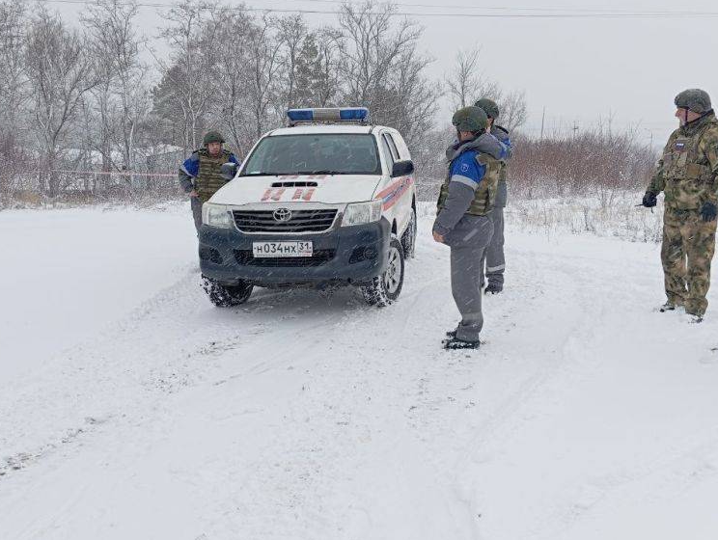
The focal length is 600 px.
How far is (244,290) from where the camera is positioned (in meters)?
6.41

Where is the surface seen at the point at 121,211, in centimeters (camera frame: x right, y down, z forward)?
(-647, -159, 1638)

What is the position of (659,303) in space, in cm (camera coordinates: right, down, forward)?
(297, 33, 598)

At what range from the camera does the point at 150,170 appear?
3990 cm

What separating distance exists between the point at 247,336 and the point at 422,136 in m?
33.3

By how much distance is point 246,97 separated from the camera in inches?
1458

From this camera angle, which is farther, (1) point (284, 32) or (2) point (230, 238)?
(1) point (284, 32)

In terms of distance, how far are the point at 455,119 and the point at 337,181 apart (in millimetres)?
1835

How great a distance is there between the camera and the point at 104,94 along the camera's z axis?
3743 cm

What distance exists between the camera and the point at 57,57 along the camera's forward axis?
120ft

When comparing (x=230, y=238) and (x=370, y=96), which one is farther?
(x=370, y=96)

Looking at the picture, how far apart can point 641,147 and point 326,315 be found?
27117mm

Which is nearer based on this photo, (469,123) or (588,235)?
(469,123)

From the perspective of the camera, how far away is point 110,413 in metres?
3.78

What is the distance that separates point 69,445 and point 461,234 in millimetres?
3016

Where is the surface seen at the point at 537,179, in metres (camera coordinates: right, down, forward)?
(6.27, -3.18, 21.14)

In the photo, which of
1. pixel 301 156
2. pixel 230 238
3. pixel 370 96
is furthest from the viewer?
pixel 370 96

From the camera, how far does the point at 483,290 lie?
22.2 feet

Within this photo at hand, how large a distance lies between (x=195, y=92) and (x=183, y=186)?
30.5 m

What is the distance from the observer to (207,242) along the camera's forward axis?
5.73 m

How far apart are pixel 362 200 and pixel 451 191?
1303 millimetres

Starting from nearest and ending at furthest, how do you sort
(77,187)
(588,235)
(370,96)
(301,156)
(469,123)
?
(469,123) → (301,156) → (588,235) → (77,187) → (370,96)

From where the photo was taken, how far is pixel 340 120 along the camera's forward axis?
7.82m
